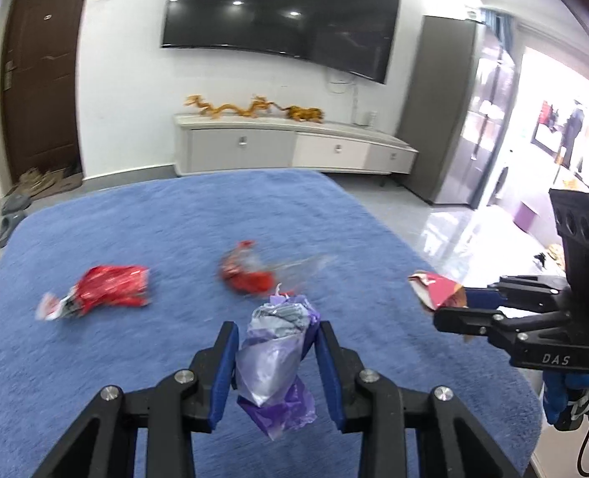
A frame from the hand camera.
The point at column 405, row 136 appears at a camera distance of 2.01m.
In this image, the depth of the point at column 266, row 131 is roughly 1.27m.
Seen from the camera, the point at column 419, row 184 lies at a depth of 1.98m.
The camera's distance to the point at column 308, row 344 comes out to 0.11m.
The actual distance between the point at column 308, row 344 and the point at column 266, row 131 is close to 1.33m.
